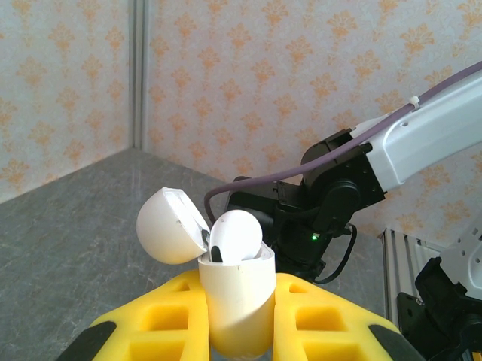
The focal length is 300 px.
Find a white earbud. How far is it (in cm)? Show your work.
Pixel: (236, 233)
Edges: (209, 237), (261, 237)
Span in pixels = 261 - 209 = 52 px
Actual span ~ 1.5 cm
Distance = focal length * actual span / span in pixels = 300 * 1.5 / 52 = 8.7 cm
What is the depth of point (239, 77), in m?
0.71
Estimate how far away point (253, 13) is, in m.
0.64
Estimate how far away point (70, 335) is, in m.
0.37
